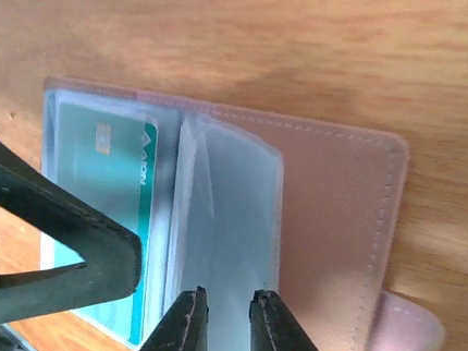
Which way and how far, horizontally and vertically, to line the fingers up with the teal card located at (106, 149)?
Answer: That's 0.045 metres to the left and 0.008 metres up.
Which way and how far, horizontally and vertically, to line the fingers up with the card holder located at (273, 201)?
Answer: That's 0.013 metres to the right and 0.009 metres up.
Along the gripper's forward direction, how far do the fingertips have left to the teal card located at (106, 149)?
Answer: 0.072 metres.
